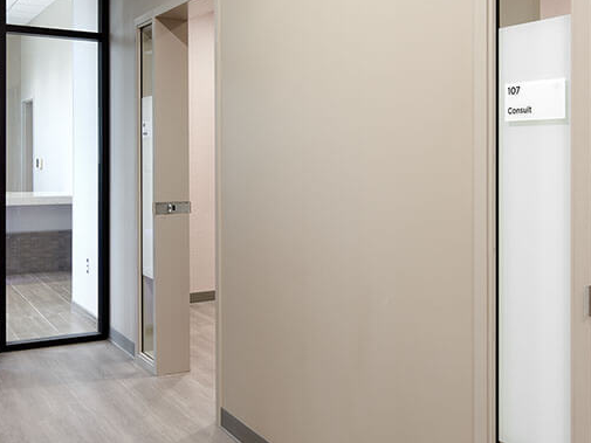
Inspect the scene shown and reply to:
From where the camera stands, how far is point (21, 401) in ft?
13.1

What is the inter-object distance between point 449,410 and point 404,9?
1.16 metres

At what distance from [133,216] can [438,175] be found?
3004 mm

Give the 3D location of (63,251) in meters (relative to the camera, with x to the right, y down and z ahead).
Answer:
(-2.34, 0.30, 7.87)

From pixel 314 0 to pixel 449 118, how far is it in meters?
0.91

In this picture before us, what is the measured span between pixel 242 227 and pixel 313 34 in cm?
99

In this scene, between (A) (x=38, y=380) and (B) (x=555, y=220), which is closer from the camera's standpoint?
(B) (x=555, y=220)

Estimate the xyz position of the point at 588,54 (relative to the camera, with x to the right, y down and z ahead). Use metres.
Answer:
(0.63, -0.36, 1.62)

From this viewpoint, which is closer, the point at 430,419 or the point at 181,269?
the point at 430,419

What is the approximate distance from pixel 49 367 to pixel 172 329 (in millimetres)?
816

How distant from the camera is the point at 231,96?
3.44 m

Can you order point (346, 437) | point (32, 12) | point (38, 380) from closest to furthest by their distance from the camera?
1. point (346, 437)
2. point (38, 380)
3. point (32, 12)

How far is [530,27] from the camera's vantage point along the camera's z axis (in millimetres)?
1819

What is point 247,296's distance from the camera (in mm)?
3360

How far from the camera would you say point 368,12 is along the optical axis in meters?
2.40

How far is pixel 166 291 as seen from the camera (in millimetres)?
4407

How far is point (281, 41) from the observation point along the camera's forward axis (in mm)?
2966

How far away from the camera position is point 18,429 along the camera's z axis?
357cm

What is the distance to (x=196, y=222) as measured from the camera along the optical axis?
267 inches

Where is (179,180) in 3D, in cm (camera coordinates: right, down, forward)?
(-66, -24, 443)

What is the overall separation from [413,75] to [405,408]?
99 cm

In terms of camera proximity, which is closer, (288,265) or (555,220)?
(555,220)

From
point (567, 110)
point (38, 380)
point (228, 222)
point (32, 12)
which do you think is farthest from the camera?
point (32, 12)
